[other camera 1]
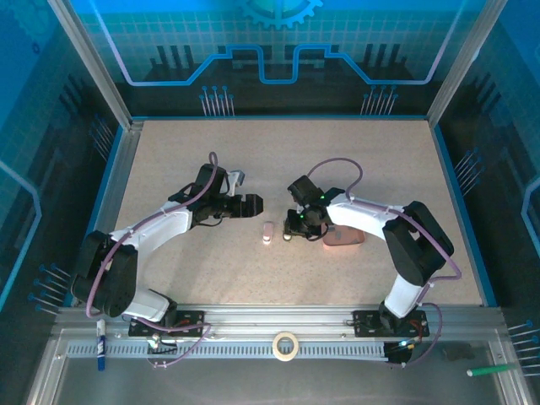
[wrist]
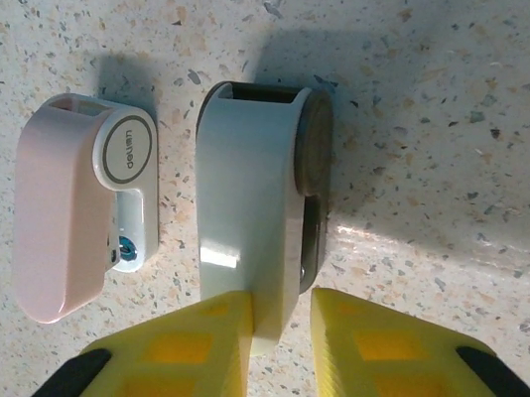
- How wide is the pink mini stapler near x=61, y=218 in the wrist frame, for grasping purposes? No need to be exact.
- Approximately 4 cm.
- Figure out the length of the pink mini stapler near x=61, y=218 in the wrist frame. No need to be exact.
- around 6 cm
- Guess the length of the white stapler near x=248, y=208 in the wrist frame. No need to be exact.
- Roughly 7 cm.
